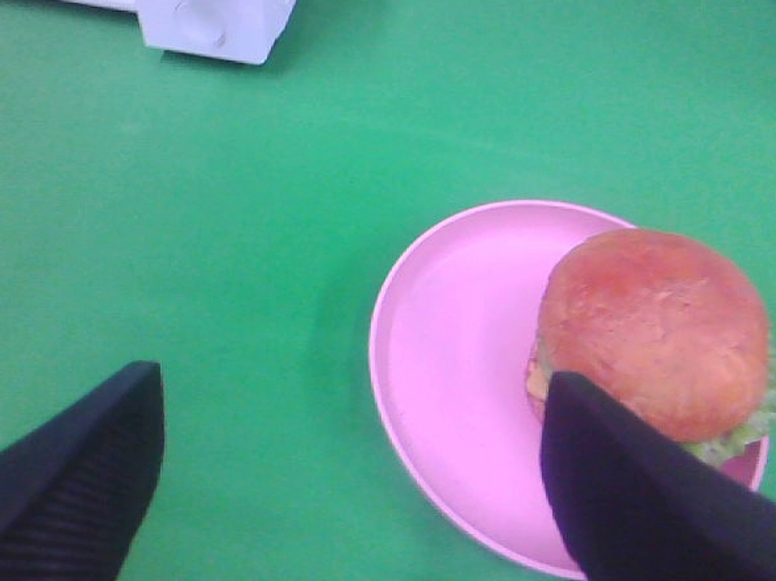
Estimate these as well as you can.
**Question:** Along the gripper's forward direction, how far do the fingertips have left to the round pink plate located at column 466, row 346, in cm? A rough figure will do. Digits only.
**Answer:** 22

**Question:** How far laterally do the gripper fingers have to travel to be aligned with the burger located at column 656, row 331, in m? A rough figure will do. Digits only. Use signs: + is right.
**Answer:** 0.13

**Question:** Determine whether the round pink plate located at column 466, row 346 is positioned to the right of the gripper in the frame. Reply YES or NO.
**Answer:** YES

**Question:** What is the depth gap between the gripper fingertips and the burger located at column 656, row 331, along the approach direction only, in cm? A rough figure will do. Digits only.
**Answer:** 15

